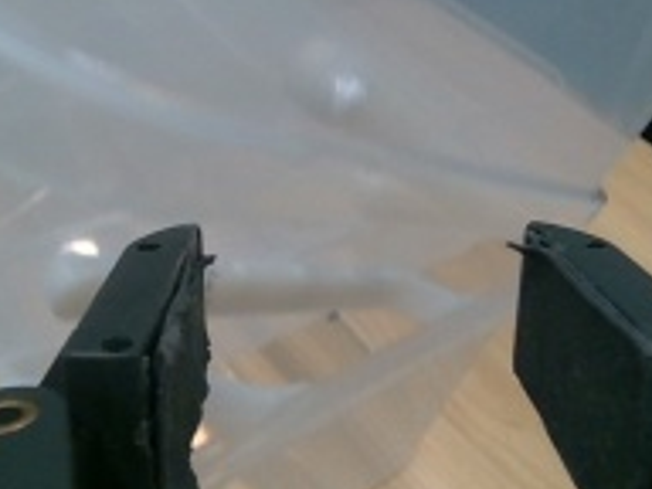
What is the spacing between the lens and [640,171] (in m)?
0.44

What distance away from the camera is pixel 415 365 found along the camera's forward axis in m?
0.17

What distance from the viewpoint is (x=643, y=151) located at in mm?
460

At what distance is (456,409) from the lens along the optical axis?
285mm

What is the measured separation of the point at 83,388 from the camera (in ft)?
0.23

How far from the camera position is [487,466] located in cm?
27.0

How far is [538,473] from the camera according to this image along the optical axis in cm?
27.3

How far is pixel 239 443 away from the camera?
13.8cm
